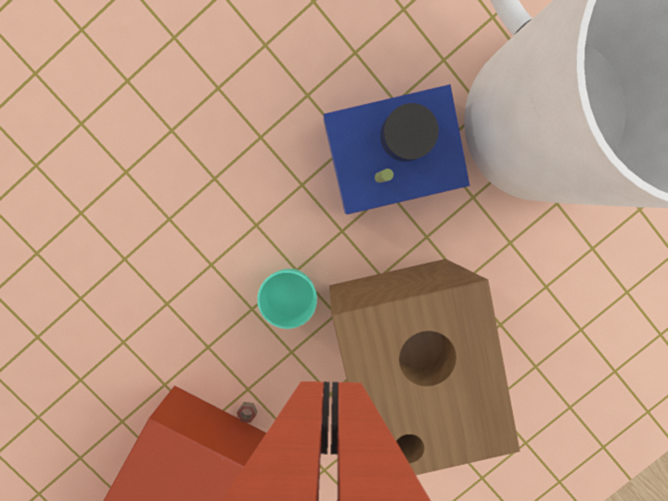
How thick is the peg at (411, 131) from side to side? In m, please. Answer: Approximately 0.025 m
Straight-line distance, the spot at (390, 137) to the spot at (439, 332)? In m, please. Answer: Approximately 0.090 m
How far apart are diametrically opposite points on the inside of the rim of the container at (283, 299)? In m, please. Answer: Approximately 0.028 m
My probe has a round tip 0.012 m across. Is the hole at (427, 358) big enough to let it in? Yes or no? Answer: Yes
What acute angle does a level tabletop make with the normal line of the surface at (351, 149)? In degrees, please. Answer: Approximately 90 degrees
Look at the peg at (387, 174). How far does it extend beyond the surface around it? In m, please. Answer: Approximately 0.026 m
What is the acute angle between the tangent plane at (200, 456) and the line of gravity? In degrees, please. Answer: Approximately 90 degrees
